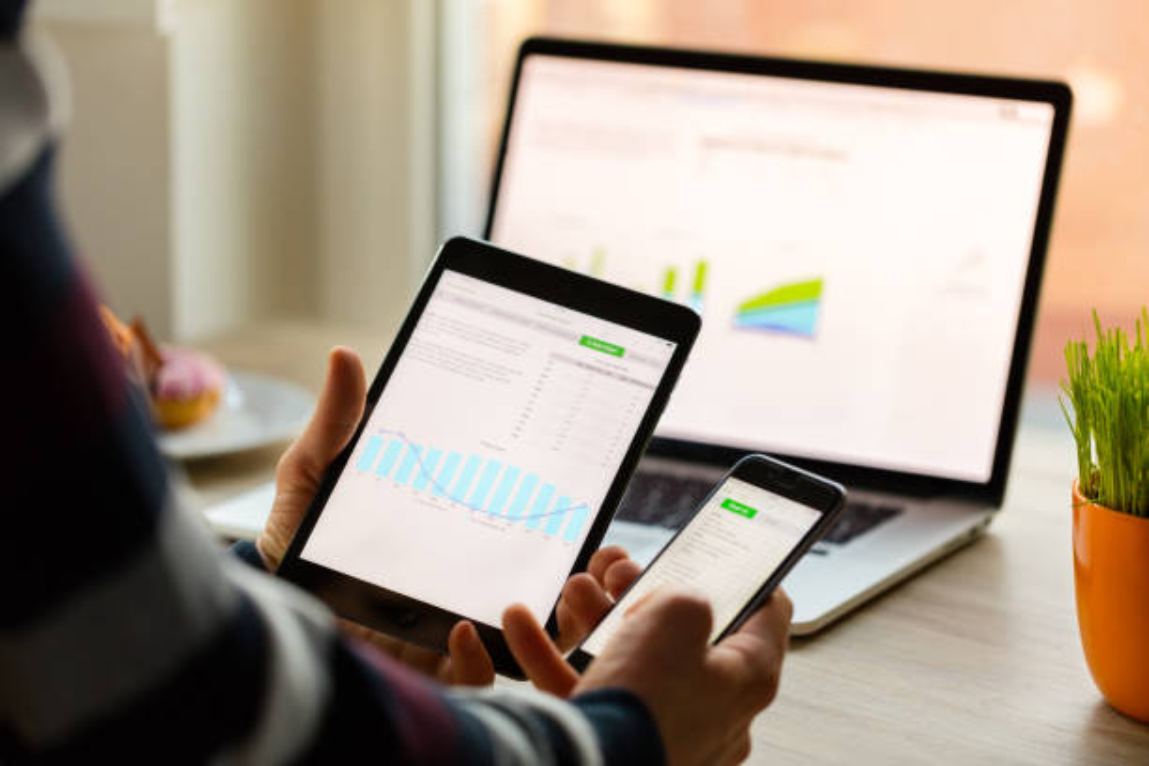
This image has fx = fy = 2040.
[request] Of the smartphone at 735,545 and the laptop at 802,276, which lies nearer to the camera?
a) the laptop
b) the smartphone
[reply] b
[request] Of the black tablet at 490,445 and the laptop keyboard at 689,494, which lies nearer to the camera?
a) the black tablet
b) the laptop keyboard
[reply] a
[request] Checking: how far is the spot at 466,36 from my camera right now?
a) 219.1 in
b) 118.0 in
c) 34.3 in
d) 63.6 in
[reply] d
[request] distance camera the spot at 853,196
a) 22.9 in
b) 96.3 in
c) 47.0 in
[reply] c
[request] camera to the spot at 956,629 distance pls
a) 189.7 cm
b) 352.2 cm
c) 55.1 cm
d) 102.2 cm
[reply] d
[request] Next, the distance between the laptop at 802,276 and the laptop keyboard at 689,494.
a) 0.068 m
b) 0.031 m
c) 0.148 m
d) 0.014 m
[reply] c
